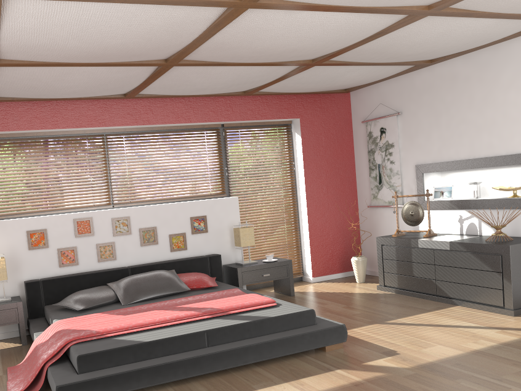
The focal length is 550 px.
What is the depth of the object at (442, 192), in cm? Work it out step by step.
Edges: (433, 192), (452, 192)
Real span ~ 20.4 cm
Apparent span = 452 - 433 = 19 px
Distance = focal length * real span / apparent span = 550 * 20.4 / 19 = 590.5 cm
